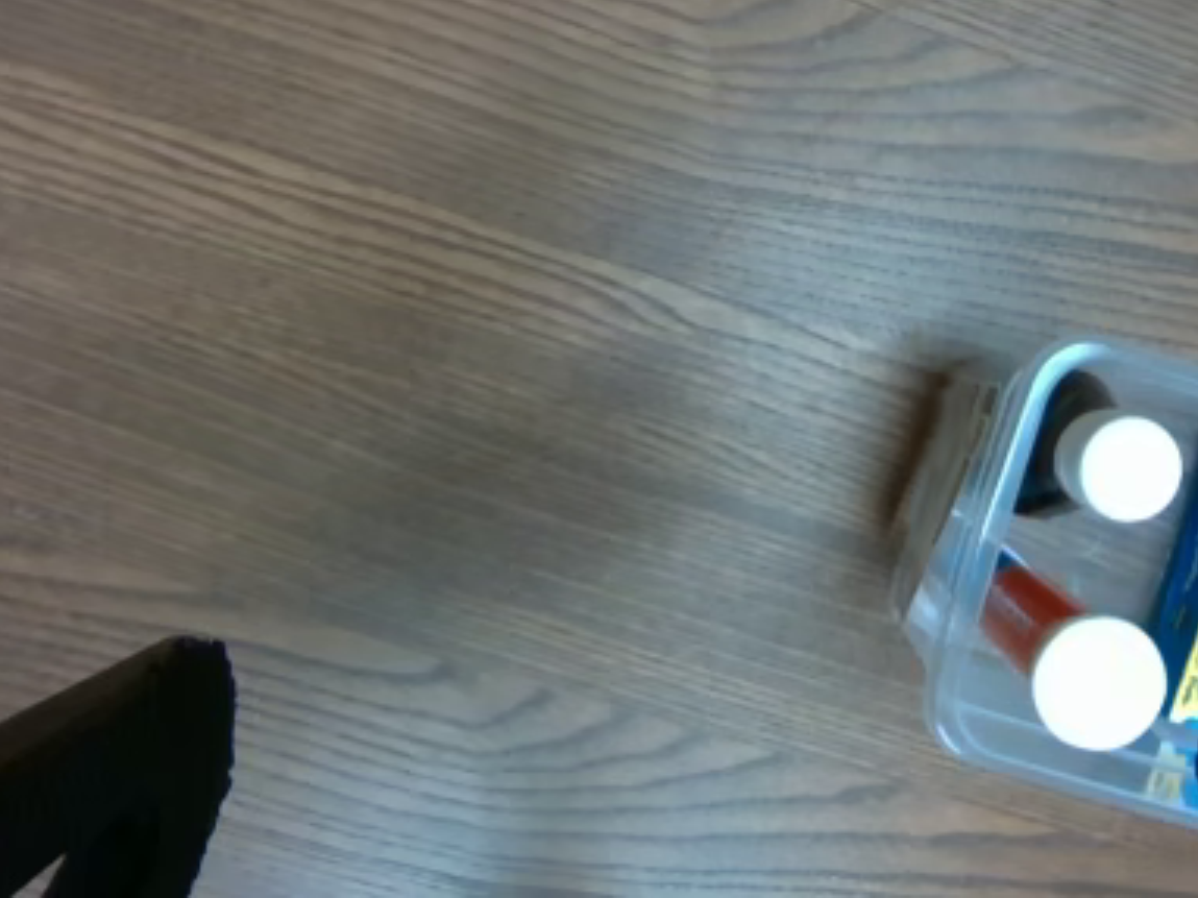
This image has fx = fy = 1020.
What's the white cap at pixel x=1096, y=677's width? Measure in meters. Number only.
0.034
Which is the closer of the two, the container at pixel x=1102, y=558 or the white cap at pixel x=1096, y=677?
white cap
